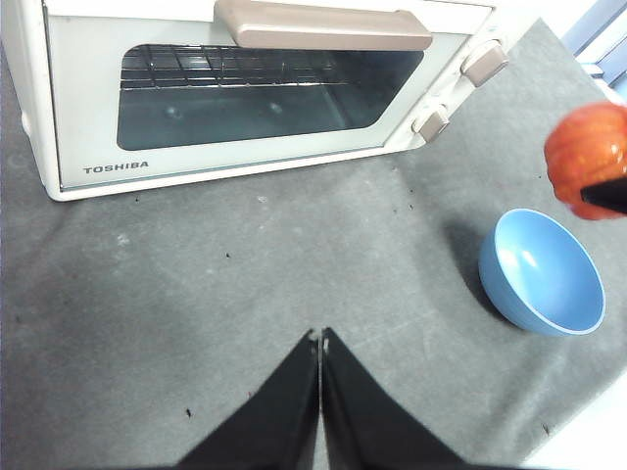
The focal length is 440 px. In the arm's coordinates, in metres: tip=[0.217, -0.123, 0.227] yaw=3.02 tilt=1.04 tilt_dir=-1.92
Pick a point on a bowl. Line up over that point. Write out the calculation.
Bowl: pixel (541, 279)
Where the gripper would land: (207, 458)
Gap right in the picture ≈ 0.337 m
Gap up in the picture ≈ 0.200 m
Picture right, in the arm's axes = (cos(yaw), sin(yaw)) = (cos(3.02), sin(3.02)) = (-0.993, 0.121)
Picture up, in the arm's axes = (-sin(yaw), cos(yaw)) = (-0.121, -0.993)
Move = gap right × picture right + gap up × picture up = 0.337 × (-0.993, 0.121) + 0.200 × (-0.121, -0.993) = (-0.359, -0.158) m
New position = tip + move = (0.217, -0.123) + (-0.359, -0.158) = (-0.142, -0.281) m
Length of the move = √((-0.359)² + (-0.158)²) = 0.392 m
Lined up before the move (within 0.02 m)? 0.392 ≥ 0.02, so no
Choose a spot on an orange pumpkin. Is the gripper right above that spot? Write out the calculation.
Orange pumpkin: pixel (586, 146)
Where the gripper would land: (207, 458)
Gap right in the picture ≈ 0.193 m
Gap up in the picture ≈ 0.167 m
Picture right, in the arm's axes = (cos(yaw), sin(yaw)) = (cos(3.02), sin(3.02)) = (-0.993, 0.121)
Picture up, in the arm's axes = (-sin(yaw), cos(yaw)) = (-0.121, -0.993)
Move = gap right × picture right + gap up × picture up = 0.193 × (-0.993, 0.121) + 0.167 × (-0.121, -0.993) = (-0.212, -0.142) m
New position = tip + move = (0.217, -0.123) + (-0.212, -0.142) = (0.005, -0.265) m
Length of the move = √((-0.212)² + (-0.142)²) = 0.255 m
Lined up (within 0.02 m)? 0.255 ≥ 0.02, so no
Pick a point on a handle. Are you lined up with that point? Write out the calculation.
Handle: pixel (265, 24)
Where the gripper would land: (207, 458)
Gap right in the picture ≈ -0.028 m (measured parallel to the ground, though from here the point appears right of the landing spot)
Gap up in the picture ≈ 0.158 m
Picture right, in the arm's axes = (cos(yaw), sin(yaw)) = (cos(3.02), sin(3.02)) = (-0.993, 0.121)
Picture up, in the arm's axes = (-sin(yaw), cos(yaw)) = (-0.121, -0.993)
Move = gap right × picture right + gap up × picture up = -0.028 × (-0.993, 0.121) + 0.158 × (-0.121, -0.993) = (0.009, -0.160) m
New position = tip + move = (0.217, -0.123) + (0.009, -0.160) = (0.226, -0.283) m
Length of the move = √(0.009² + (-0.160)²) = 0.160 m
Lined up (within 0.02 m)? 0.160 ≥ 0.02, so no
